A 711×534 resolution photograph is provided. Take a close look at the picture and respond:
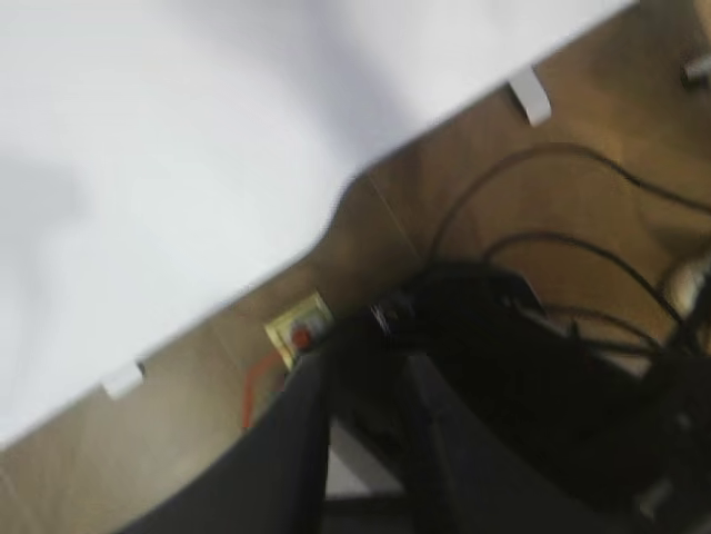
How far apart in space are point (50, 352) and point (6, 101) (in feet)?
0.50

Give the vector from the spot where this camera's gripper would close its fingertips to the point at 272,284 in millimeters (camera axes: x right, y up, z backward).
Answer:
(-54, 14, -219)

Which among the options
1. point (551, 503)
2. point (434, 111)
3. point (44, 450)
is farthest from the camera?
point (434, 111)

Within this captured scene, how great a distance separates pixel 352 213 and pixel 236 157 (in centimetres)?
8.2

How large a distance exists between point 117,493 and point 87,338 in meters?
0.09

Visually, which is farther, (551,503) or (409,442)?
(409,442)

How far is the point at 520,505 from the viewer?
0.216 ft

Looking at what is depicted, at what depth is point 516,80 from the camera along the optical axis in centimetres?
40.1

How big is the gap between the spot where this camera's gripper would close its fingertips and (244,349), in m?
0.22

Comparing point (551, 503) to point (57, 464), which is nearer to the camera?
point (551, 503)

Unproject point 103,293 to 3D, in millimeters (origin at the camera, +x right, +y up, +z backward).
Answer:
(-144, -25, -316)

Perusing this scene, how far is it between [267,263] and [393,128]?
0.415 feet

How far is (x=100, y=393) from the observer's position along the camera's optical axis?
1.005ft

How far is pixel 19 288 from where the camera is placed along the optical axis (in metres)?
0.31

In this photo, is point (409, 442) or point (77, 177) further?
point (77, 177)

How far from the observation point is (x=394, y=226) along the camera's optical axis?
1.193ft

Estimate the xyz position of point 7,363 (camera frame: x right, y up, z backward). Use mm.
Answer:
(-189, -62, -299)

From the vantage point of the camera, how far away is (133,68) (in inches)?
13.64

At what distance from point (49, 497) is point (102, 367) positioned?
0.240ft

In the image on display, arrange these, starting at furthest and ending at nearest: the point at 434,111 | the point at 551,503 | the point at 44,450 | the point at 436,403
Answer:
the point at 434,111, the point at 44,450, the point at 436,403, the point at 551,503

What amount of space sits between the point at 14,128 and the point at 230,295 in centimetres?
16.0

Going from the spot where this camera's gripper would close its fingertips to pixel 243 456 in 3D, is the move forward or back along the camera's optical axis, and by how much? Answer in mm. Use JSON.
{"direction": "back", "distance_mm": 41}

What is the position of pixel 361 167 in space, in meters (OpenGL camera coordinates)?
(0.004, 0.054, -0.362)

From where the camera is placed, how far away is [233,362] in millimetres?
326

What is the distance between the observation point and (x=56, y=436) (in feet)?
0.99

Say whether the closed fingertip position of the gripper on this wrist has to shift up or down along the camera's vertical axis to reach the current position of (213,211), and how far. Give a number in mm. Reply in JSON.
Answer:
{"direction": "up", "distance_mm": 58}

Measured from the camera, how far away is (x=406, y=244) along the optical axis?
1.190ft
